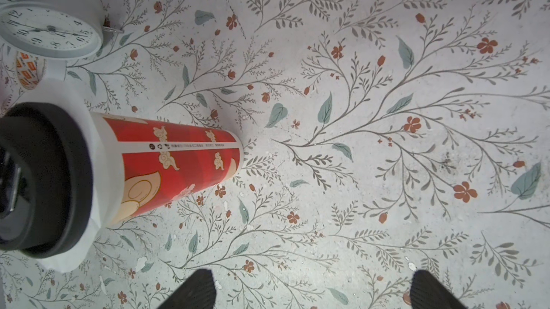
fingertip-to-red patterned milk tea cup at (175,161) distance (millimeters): 163
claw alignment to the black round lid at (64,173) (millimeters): left: 142 and up: 11
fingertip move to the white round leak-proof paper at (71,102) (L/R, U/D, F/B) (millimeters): left: 148, up: 42 and forward: 82
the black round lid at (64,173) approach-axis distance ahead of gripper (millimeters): 55
